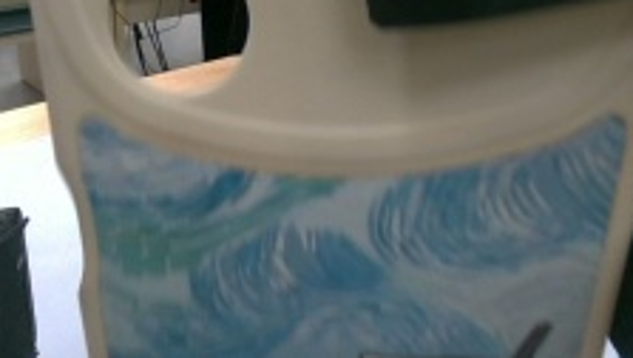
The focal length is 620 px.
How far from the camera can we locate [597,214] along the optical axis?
8.8cm

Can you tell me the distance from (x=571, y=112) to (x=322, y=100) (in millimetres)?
34

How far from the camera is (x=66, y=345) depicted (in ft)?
0.807

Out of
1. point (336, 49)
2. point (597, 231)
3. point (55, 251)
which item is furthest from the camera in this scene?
point (55, 251)

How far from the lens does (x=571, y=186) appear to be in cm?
8.4

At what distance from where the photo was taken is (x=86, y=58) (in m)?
0.064

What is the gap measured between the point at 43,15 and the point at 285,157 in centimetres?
3.0

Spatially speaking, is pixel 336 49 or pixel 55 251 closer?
pixel 336 49

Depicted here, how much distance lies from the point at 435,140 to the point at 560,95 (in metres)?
0.019

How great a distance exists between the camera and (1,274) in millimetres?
93

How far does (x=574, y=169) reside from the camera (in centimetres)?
8.3

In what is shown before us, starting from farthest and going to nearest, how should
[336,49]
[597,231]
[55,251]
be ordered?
1. [55,251]
2. [597,231]
3. [336,49]

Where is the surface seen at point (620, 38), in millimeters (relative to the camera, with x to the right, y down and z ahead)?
(35, -17, 76)

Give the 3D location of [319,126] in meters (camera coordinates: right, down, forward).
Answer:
(0.000, -0.006, 0.068)

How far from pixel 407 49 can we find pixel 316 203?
0.019m

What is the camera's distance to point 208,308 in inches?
2.92

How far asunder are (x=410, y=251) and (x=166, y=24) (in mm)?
1769

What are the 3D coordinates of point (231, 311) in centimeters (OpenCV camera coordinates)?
(-1.1, 1.6, 7.4)

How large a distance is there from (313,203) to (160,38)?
5.809 ft

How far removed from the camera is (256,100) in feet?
0.218

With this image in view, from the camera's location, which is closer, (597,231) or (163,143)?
(163,143)

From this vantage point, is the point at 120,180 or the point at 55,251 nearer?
the point at 120,180

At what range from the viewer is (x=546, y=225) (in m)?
0.087
